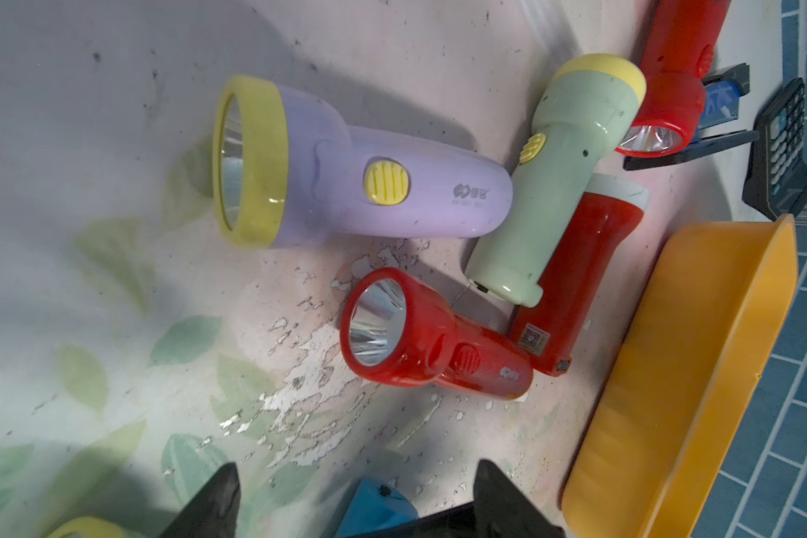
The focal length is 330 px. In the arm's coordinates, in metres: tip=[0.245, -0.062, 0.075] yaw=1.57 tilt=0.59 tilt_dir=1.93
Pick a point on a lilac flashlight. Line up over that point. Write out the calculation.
Lilac flashlight: at (355, 186)
Going straight down, the gripper lands at: (278, 362)
Error right in the picture ≈ 0.016 m
Error up in the picture ≈ 0.072 m
Picture right, in the arm's axes = (cos(yaw), sin(yaw)) = (cos(1.57), sin(1.57)) = (0.001, 1.000)
Picture up, in the arm's axes = (-sin(yaw), cos(yaw)) = (-1.000, 0.001)
Move = error right × picture right + error up × picture up = 0.016 × (0.001, 1.000) + 0.072 × (-1.000, 0.001) = (-0.072, 0.016) m
Goal = tip + move = (0.245, -0.062) + (-0.072, 0.016) = (0.173, -0.046) m
Distance to move = √((-0.072)² + 0.016²) = 0.074 m
Lined up before the move (within 0.02 m)? 0.074 ≥ 0.02, so no
